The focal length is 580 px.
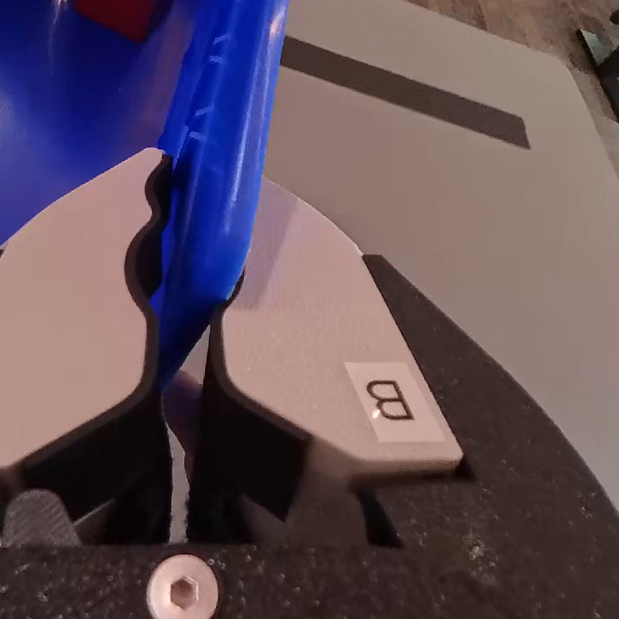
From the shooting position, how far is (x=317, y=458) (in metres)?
0.072

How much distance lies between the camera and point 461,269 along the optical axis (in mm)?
444

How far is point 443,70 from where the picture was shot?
1.881 ft

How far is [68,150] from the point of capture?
0.181 meters

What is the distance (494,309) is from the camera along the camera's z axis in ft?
1.439

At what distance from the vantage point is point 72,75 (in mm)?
189

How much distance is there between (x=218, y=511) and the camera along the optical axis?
179mm

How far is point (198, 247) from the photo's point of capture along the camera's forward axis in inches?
3.82

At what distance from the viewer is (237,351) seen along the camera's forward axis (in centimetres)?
8.0
